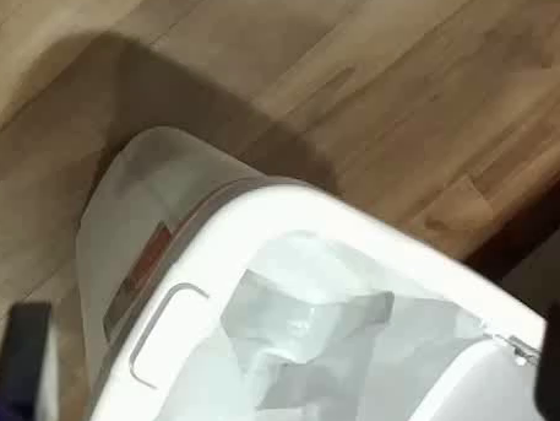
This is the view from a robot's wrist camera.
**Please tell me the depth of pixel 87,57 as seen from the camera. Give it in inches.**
46.7

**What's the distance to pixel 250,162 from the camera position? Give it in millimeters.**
1294

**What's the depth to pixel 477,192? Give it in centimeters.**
142.1

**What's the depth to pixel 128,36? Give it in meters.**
1.198

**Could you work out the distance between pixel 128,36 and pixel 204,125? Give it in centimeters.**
16.2

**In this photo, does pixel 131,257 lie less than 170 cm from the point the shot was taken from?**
yes

